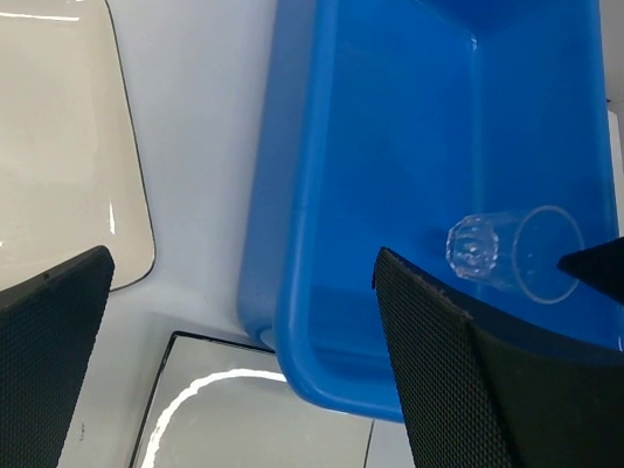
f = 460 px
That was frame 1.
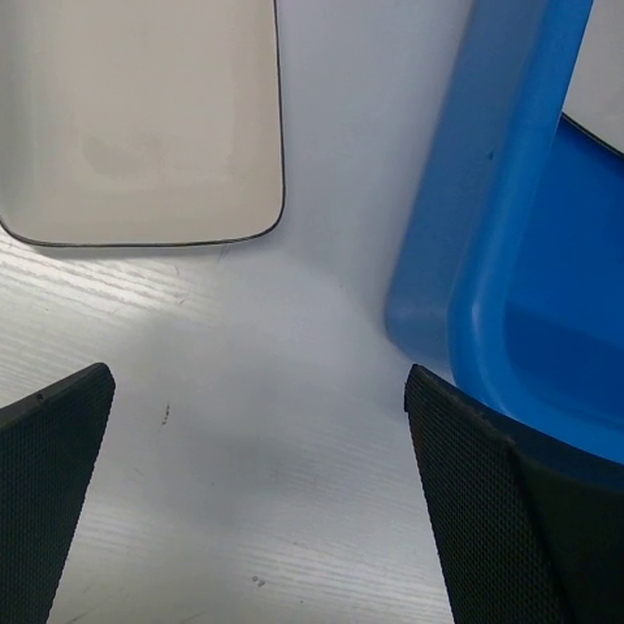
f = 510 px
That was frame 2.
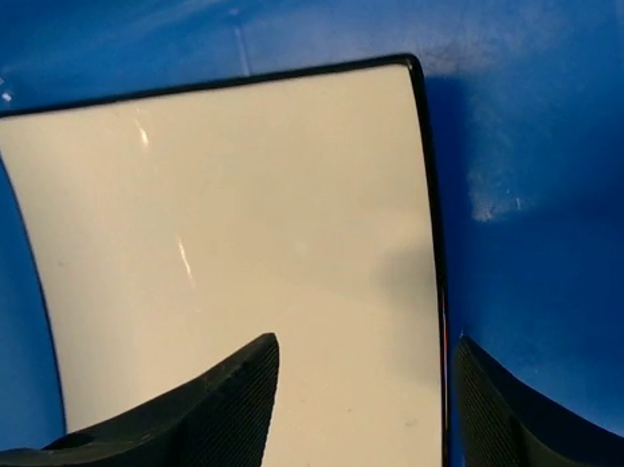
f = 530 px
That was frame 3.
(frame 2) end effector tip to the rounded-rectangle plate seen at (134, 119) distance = 214 mm
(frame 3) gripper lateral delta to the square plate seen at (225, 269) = Left by 63 mm
